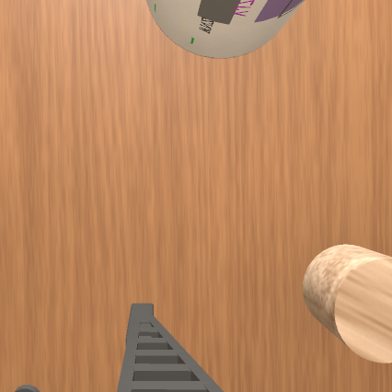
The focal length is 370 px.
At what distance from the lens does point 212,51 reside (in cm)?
15.3

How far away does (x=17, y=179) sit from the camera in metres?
0.16

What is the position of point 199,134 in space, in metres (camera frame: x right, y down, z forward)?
(0.001, -0.027, 0.166)

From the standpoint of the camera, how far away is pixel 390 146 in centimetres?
17.5

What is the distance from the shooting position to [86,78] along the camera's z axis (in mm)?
159

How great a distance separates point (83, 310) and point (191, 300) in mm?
48

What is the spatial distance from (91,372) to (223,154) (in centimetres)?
11.3

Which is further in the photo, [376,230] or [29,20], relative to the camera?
[376,230]

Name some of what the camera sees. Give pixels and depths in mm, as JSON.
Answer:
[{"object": "cylinder", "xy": [372, 302], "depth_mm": 146}]

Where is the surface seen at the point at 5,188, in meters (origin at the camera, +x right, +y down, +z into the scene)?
(-0.084, -0.003, 0.157)

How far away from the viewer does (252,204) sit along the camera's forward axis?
170mm

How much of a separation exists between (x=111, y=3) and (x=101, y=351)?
154mm

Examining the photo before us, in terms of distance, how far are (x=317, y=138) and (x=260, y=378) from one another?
111 millimetres

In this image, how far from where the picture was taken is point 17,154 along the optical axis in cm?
15.7

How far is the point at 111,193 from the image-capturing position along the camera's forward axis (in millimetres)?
163

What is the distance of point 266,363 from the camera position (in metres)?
0.17
